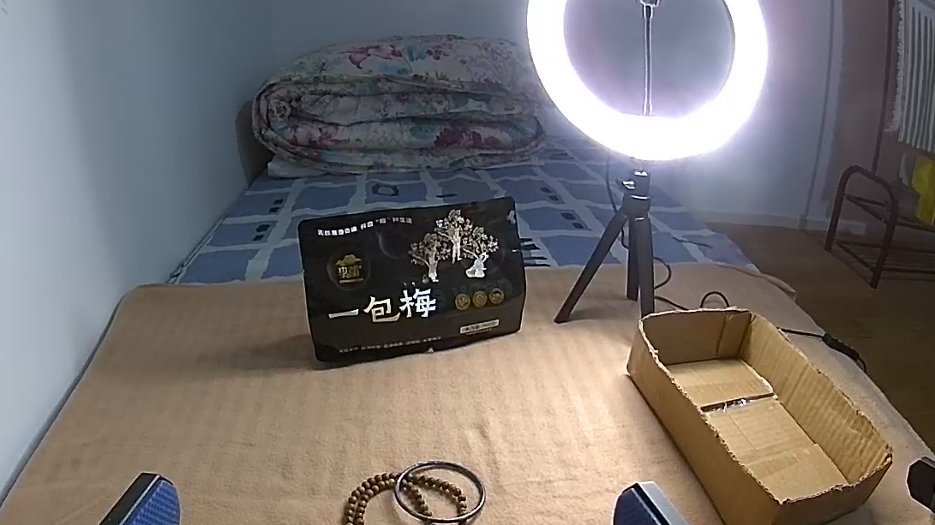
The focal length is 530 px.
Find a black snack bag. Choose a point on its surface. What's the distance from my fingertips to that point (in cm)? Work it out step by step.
Where the fingertips would meet: at (388, 470), depth ≈ 13.1 cm
Black snack bag: at (416, 289), depth ≈ 55.0 cm
Ahead = object depth - fingertip depth = 55.0 - 13.1 = 41.9 cm
Right of the fingertips ≈ 2.7 cm
Down from the fingertips ≈ -7.9 cm
Total distance = sqrt(ahead^2 + right^2 + down^2) = sqrt(41.9^2 + 2.7^2 + (-7.9)^2) = 42.7 cm
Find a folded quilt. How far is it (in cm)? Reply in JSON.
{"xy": [398, 105], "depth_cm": 117.9}
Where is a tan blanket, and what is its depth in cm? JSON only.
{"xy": [236, 461], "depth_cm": 44.2}
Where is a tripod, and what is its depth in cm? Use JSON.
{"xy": [638, 206], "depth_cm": 52.5}
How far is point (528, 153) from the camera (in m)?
1.262
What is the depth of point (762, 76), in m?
0.404
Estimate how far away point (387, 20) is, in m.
1.403
